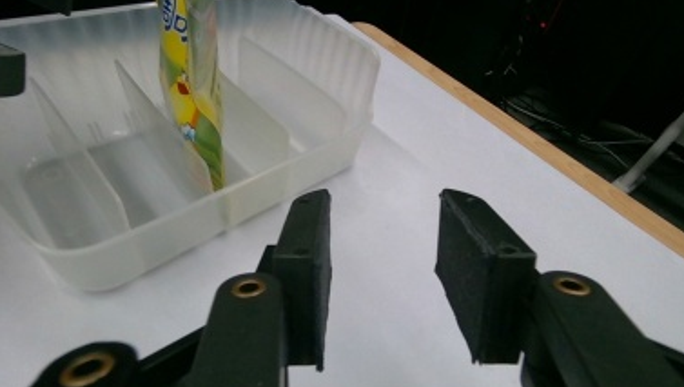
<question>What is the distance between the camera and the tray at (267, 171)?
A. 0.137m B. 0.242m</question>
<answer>B</answer>
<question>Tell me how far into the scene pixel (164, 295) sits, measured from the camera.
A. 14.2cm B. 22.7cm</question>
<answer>B</answer>
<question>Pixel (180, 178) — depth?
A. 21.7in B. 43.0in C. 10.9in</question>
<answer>C</answer>
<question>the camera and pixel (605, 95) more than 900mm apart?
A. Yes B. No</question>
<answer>A</answer>
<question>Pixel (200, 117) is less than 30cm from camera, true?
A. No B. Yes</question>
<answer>B</answer>
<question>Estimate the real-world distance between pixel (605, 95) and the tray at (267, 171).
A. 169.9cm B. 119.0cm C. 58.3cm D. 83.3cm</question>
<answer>A</answer>
